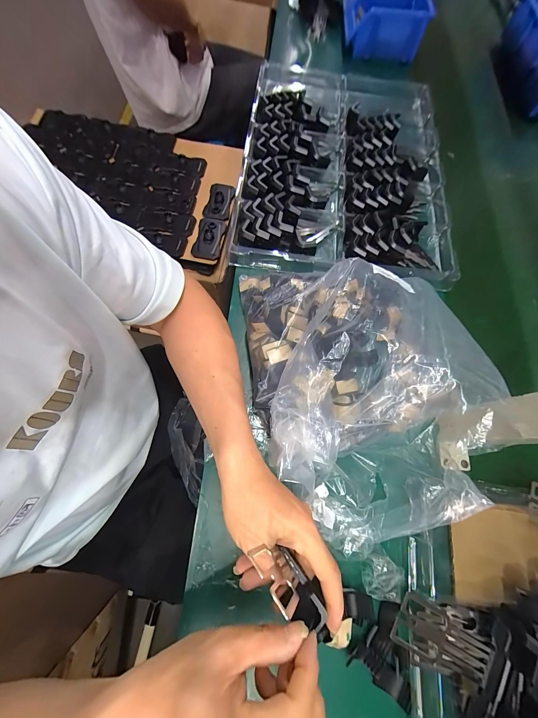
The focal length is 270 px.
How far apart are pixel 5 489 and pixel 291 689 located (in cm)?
26.3

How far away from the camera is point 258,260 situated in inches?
16.57

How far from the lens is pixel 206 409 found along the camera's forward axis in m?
0.289

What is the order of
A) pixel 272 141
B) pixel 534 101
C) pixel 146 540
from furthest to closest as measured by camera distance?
pixel 534 101, pixel 272 141, pixel 146 540

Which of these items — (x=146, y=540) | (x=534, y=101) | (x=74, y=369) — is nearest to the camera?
(x=74, y=369)

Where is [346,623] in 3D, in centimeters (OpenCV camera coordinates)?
(8.0, 27.2, 27.4)

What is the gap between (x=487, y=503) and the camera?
0.844ft

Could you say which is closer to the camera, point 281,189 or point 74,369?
point 74,369

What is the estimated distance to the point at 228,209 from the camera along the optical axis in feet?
2.055

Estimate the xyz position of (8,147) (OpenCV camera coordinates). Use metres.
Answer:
(-0.171, -0.138, 0.174)

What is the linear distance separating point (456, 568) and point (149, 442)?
44.3 centimetres

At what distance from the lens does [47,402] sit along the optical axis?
23.3 cm

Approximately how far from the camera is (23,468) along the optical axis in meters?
0.236

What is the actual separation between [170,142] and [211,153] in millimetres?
107

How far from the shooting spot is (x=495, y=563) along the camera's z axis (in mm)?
308

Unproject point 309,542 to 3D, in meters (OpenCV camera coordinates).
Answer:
(0.035, 0.161, 0.233)

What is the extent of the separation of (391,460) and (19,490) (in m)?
0.385

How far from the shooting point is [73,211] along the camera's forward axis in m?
0.212

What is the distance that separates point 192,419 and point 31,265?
351mm

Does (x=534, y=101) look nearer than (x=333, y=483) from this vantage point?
No

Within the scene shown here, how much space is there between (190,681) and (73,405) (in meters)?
0.235

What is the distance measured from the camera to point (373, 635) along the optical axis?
272 millimetres

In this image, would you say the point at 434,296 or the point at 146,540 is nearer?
the point at 434,296
